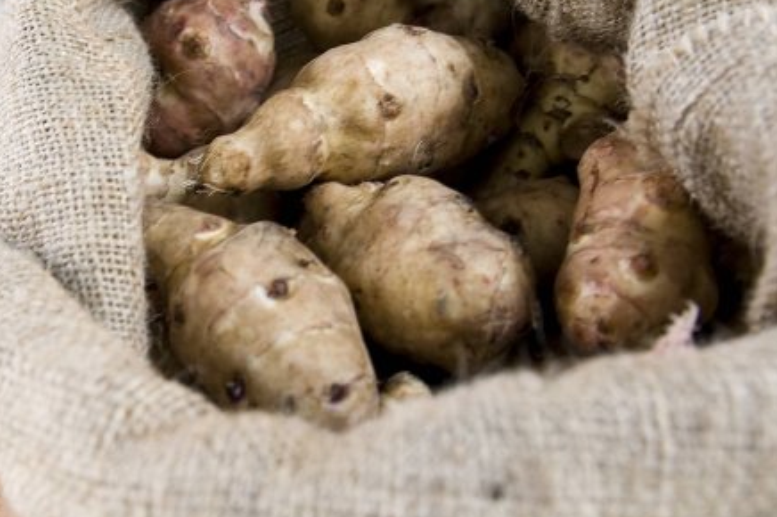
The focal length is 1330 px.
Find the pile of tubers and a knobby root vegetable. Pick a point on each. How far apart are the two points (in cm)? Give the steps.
Pile of tubers: pixel (398, 193), depth ~ 43.9 cm
Knobby root vegetable: pixel (369, 114), depth ~ 45.1 cm
Difference across the image ~ 2.8 cm
Depth difference = 45.1 - 43.9 = 1.2 cm
Total distance = sqrt(difference across the image**2 + depth difference**2) = sqrt(2.8**2 + 1.2**2) = 3.0 cm
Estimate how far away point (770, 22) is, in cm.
38.3
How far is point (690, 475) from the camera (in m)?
0.314
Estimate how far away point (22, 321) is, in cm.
37.4
